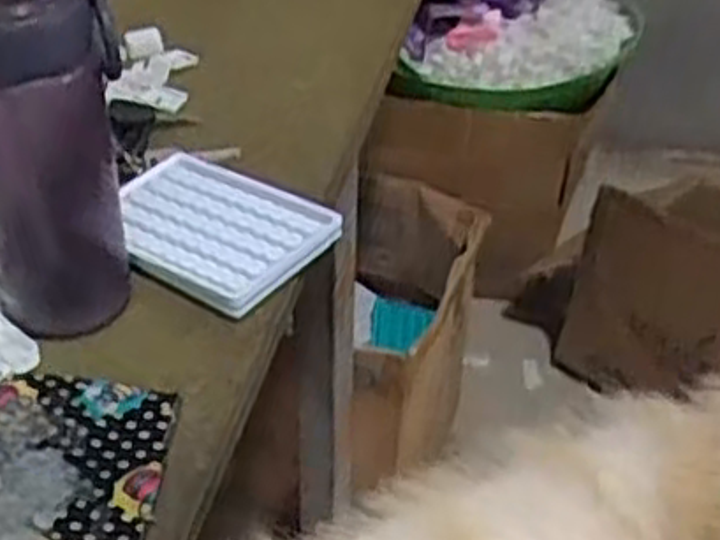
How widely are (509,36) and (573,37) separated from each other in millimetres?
89

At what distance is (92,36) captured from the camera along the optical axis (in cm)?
51.9

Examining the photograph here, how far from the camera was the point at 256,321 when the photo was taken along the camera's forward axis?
60.1 centimetres

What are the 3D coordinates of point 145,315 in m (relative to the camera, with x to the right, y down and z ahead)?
(-0.120, 0.025, 0.614)

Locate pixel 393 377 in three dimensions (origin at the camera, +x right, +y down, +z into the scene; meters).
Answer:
(0.033, 0.110, 1.150)

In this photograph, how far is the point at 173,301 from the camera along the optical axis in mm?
616

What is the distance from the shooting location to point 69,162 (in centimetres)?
56.0

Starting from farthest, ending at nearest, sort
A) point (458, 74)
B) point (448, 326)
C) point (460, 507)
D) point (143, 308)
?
1. point (458, 74)
2. point (448, 326)
3. point (143, 308)
4. point (460, 507)

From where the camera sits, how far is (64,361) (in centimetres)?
57.3

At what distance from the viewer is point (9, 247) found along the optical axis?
1.868ft

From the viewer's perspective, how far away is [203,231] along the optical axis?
2.105 feet

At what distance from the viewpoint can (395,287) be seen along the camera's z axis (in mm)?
1527

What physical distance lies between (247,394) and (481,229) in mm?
776

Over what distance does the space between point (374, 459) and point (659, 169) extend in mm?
804

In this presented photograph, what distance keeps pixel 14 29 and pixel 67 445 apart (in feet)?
0.637

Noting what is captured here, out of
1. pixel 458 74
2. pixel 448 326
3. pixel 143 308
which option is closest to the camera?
pixel 143 308

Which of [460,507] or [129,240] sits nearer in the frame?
[460,507]

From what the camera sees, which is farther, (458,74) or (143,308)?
(458,74)

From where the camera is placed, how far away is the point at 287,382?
3.445 feet

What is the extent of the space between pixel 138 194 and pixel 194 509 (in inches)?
9.90

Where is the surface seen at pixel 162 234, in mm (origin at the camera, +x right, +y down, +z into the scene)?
(-114, -21, 641)

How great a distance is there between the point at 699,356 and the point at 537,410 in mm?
367

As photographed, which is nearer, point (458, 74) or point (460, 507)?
point (460, 507)
